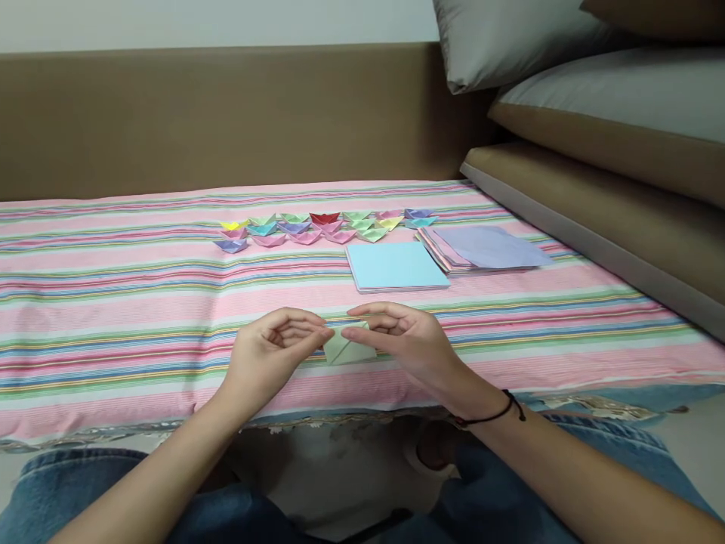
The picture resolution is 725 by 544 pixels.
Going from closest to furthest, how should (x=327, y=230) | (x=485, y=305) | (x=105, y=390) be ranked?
1. (x=105, y=390)
2. (x=485, y=305)
3. (x=327, y=230)

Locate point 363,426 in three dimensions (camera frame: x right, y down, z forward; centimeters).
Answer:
(-0.1, 50.3, 60.7)

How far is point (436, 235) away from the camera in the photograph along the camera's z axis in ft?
1.586

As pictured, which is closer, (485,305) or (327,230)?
(485,305)

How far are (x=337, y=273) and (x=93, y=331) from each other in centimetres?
37.9

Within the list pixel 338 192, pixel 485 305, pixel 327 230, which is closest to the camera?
pixel 485 305

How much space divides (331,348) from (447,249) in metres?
0.316

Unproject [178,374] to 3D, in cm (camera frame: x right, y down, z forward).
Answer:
(-22.8, 17.1, 25.7)

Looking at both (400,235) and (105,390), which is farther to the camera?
(400,235)

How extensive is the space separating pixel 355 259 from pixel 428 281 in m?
0.163

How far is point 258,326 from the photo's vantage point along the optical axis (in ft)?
0.635

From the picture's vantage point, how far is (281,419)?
42.5 cm

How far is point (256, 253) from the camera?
1.407 ft

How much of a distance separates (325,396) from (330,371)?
0.119ft

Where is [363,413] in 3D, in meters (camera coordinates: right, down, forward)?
(-0.002, 0.344, 0.453)

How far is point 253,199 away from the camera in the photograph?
577 mm

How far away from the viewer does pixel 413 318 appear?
24.6 cm

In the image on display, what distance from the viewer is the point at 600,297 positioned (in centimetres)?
45.2

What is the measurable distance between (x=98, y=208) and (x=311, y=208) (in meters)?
0.560

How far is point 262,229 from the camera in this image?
1.560 ft

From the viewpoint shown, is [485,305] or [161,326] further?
[485,305]

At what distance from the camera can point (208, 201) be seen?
558mm

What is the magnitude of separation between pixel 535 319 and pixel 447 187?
20.45 inches
